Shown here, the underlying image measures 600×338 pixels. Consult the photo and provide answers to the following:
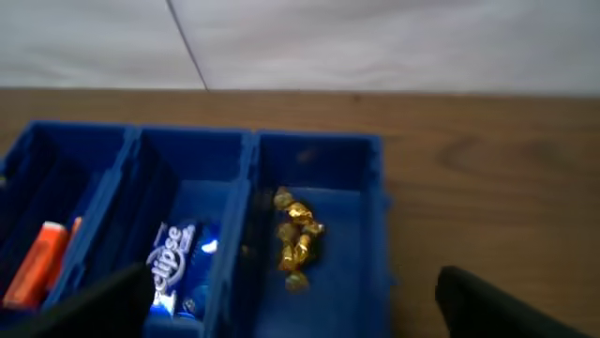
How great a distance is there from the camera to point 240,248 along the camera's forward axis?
0.195m

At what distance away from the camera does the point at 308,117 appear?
0.349 m

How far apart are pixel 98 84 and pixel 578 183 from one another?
1.752ft

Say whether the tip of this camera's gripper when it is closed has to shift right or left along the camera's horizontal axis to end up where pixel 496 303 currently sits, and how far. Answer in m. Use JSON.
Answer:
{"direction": "right", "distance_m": 0.047}

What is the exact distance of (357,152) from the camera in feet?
0.797

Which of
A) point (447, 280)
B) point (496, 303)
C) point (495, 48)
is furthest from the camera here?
point (495, 48)

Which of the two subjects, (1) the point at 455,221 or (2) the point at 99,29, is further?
(2) the point at 99,29

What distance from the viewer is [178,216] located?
0.942 ft

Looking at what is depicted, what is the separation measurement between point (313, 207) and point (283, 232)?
0.121 ft

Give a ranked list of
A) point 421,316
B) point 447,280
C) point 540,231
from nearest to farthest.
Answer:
point 447,280
point 421,316
point 540,231

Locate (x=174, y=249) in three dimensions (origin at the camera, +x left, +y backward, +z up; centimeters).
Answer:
(10.1, -24.9, -6.3)

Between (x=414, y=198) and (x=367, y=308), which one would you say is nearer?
(x=367, y=308)

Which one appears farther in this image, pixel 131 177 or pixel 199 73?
pixel 199 73

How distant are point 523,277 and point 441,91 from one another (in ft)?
0.667

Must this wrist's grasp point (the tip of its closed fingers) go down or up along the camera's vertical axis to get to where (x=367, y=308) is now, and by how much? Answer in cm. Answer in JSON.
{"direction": "down", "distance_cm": 5.6}

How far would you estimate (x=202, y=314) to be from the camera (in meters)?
0.228

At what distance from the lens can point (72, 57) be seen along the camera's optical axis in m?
0.347

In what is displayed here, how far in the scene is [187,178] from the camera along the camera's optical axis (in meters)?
0.303

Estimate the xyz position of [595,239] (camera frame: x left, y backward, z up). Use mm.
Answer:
(-250, -256, -57)

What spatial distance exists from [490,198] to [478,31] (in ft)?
0.502

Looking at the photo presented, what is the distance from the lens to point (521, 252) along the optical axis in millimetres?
255

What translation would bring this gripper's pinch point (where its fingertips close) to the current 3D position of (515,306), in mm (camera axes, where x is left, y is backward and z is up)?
(-49, 30, 0)

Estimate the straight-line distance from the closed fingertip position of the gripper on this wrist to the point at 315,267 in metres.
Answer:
0.166

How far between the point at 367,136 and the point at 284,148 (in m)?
0.065

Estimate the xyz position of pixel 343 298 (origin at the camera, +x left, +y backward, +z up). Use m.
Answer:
(-0.036, -0.242, -0.099)

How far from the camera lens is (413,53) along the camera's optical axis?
0.991 ft

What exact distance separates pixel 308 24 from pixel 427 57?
0.402ft
